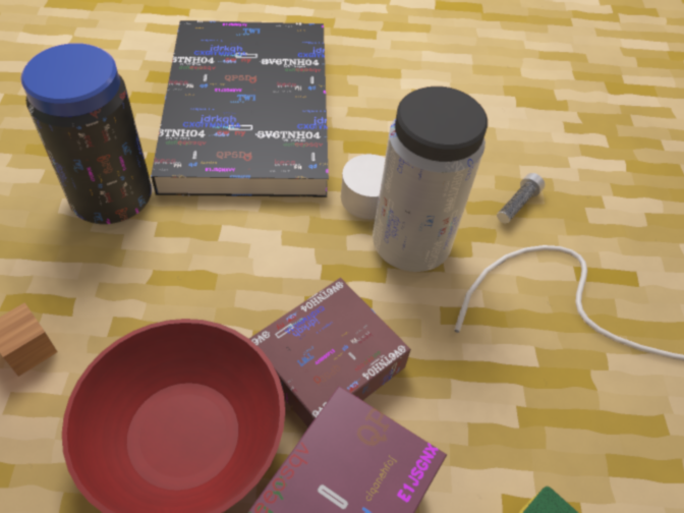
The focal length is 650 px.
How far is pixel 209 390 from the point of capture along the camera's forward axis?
0.433m

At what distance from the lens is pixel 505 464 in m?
0.421

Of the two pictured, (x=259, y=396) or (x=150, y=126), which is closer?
(x=259, y=396)

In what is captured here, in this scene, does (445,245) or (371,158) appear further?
(371,158)

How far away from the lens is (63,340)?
1.484 feet

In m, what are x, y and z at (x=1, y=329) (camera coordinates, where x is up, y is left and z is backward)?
(-0.048, 0.224, -0.422)

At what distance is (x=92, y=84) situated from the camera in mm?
419

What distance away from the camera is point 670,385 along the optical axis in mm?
462

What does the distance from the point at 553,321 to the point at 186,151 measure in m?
0.320

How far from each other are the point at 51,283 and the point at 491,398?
33.0cm

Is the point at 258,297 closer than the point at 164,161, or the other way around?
the point at 258,297

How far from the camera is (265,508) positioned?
1.061ft

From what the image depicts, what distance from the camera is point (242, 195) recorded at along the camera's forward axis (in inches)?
21.24

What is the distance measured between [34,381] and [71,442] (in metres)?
0.080

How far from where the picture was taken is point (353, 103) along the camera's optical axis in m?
0.616

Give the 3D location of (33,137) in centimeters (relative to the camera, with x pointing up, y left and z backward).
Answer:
(10.4, 27.2, -56.5)

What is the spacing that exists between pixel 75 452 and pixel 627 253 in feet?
1.414
